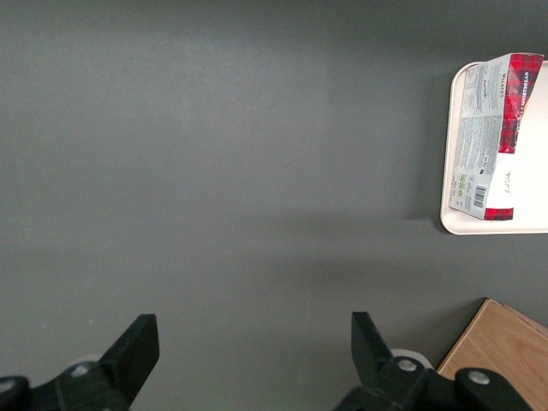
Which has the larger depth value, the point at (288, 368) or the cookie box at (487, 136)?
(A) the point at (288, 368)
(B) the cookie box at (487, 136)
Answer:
(A) the point at (288, 368)
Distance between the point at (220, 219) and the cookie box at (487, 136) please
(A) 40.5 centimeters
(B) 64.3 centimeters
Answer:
(A) 40.5 centimeters
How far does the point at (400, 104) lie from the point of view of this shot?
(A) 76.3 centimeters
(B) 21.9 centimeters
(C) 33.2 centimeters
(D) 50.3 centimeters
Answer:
(D) 50.3 centimeters
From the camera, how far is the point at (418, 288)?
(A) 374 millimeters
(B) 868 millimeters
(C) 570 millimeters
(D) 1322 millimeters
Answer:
(C) 570 millimeters
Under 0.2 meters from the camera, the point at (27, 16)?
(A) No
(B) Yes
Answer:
(A) No
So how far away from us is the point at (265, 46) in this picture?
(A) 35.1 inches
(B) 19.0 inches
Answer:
(B) 19.0 inches
